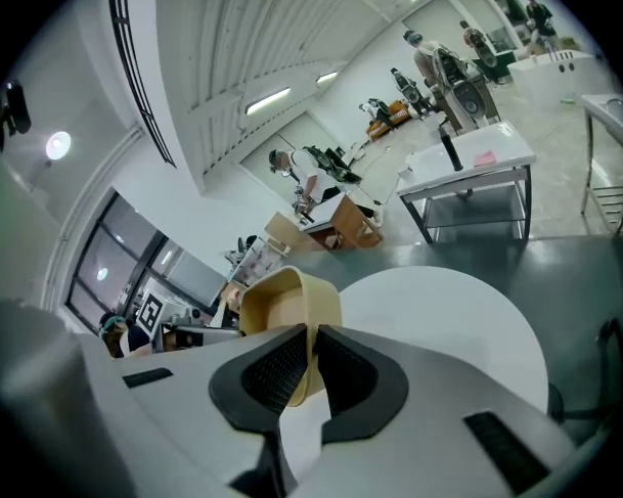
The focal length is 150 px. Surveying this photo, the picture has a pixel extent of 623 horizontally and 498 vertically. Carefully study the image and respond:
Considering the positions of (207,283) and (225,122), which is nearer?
(225,122)

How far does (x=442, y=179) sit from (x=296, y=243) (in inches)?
129.06

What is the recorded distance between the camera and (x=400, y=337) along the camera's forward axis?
0.222 m

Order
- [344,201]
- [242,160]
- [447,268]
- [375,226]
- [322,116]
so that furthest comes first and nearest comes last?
1. [322,116]
2. [242,160]
3. [375,226]
4. [344,201]
5. [447,268]

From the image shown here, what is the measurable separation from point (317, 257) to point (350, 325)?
6.163 feet

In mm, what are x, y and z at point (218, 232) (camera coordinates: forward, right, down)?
(3112, -2048, -365)

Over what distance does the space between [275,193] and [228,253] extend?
1.902m

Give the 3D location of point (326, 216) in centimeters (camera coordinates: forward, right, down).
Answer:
(146.4, 14.7, -31.5)

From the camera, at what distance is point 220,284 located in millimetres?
3261

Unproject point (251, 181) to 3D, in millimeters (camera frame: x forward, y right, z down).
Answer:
(3451, -1460, -1638)

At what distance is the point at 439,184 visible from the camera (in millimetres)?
570

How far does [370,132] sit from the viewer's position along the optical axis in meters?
4.305

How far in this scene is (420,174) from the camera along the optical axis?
0.665m

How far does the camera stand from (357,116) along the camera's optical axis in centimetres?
418.7

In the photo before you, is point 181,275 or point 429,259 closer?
point 429,259

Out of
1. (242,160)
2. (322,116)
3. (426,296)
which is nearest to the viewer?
(426,296)

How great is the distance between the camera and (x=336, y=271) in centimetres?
166.0

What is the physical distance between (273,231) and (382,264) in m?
2.935

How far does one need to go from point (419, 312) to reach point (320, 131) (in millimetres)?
5891

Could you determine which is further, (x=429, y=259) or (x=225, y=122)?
(x=225, y=122)

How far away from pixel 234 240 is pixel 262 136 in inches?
112.92

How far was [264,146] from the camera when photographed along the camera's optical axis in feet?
12.100

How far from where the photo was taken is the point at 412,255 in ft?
3.317
